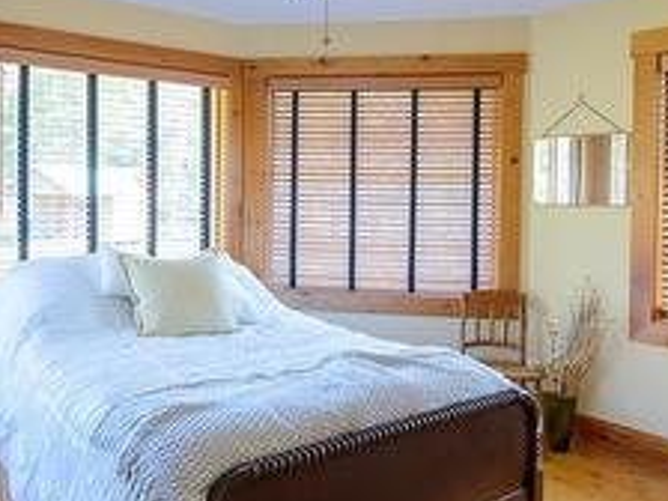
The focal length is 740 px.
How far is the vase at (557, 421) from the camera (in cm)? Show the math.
Opposite edges: (559, 393), (557, 452)
Real span ≈ 31.2 cm
Apparent span = √((559 - 557)² + (452 - 393)²) = 59 px
Distance = focal length × real span / apparent span = 740 × 31.2 / 59 = 391.3 cm
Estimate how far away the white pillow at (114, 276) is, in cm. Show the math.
Opposite edges: (110, 248), (117, 297)
Real span ≈ 22.9 cm
Apparent span = √((117 - 110)² + (297 - 248)²) = 49 px
Distance = focal length × real span / apparent span = 740 × 22.9 / 49 = 345.8 cm
